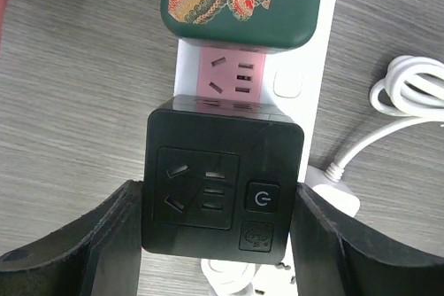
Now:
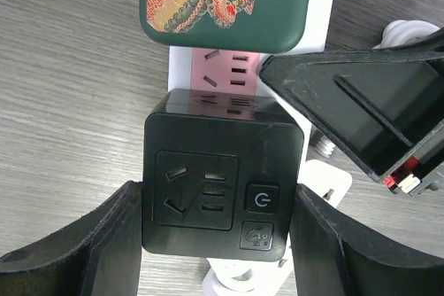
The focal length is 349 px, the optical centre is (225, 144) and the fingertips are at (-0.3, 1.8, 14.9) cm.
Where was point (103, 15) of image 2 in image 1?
[134, 59]
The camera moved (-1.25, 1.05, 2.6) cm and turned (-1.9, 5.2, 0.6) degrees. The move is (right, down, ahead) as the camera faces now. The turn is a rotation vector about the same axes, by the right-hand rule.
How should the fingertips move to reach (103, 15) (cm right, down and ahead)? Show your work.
Same point in image 1: (134, 59)
Lens distortion: small
Corrected for the turn = (134, 59) rotated by (1.9, -5.2, -0.6) degrees = (97, 45)
Shift in y = 45 − 15 = 30 px
Pixels from centre = 45 − 144 = -99 px
Depth = (focal length × move down − pixels from centre × move ahead) ÷ shift = (349 × 1.05 − (-99) × 2.6) ÷ 30 = (366.45 − (-257.4)) ÷ 30 = 623.85 ÷ 30 = 20.8 cm
Right of the camera = (x − centre x) × depth ÷ focal length = (103 − 225) × 20.8 ÷ 349 = -7.3 cm
Down from the camera = (y − centre y) × depth ÷ focal length = (15 − 144) × 20.8 ÷ 349 = -7.7 cm
From the fingertips = (right, down, depth) − fingertips = (-7.3, -7.7, 20.8) − (-0.3, 1.8, 14.9) = (-7.0, -9.5, 5.9) cm
Between the fingers? no
